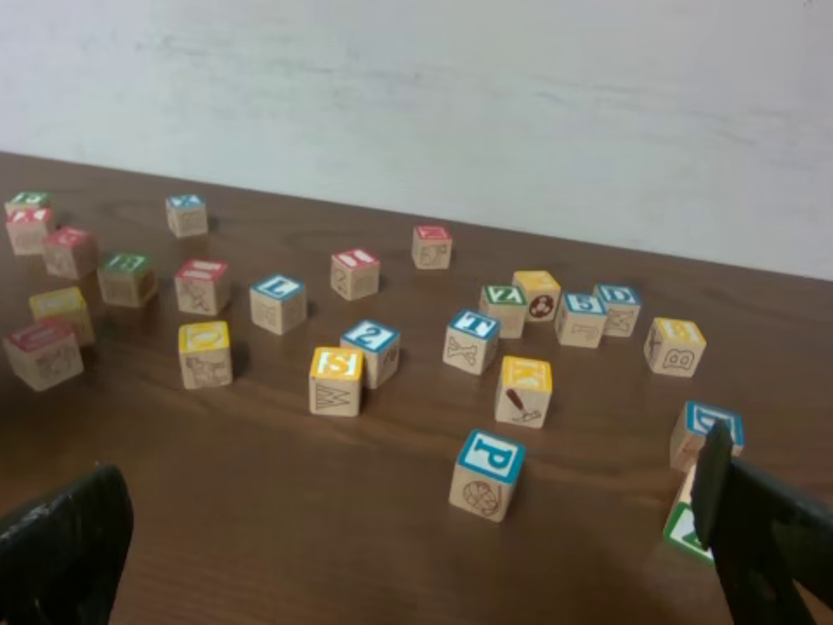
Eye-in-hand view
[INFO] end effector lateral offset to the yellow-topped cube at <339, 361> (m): left 0.04
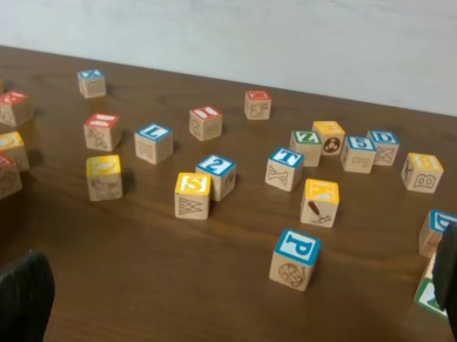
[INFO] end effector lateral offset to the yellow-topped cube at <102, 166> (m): left 0.13
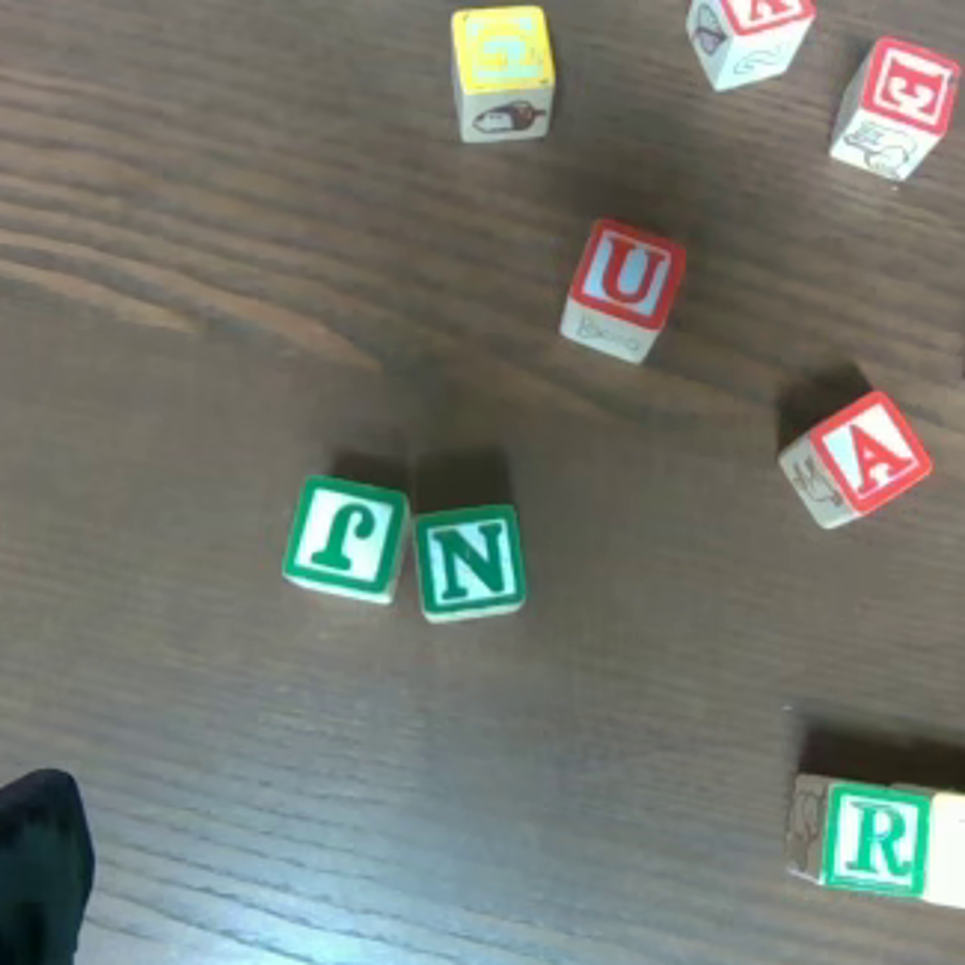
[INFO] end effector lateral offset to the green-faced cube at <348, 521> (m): left 0.06
